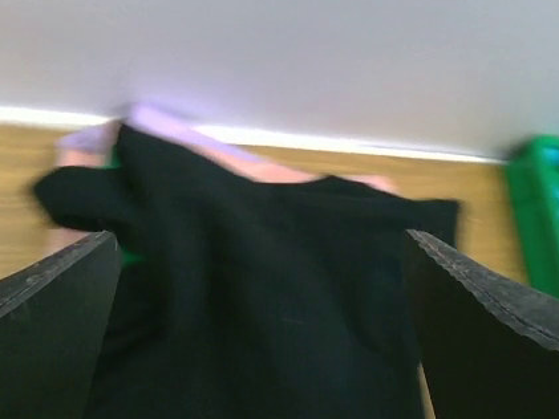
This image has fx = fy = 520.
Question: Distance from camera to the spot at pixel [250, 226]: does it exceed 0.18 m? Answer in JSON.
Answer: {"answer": true}

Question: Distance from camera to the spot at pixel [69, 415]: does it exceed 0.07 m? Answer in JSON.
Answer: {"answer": true}

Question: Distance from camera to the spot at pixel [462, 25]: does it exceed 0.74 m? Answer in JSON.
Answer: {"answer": false}

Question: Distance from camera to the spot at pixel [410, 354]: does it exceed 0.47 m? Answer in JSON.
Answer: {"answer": false}

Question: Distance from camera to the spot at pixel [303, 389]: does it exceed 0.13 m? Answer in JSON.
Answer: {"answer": true}

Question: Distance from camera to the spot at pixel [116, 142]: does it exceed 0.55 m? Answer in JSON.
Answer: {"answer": false}

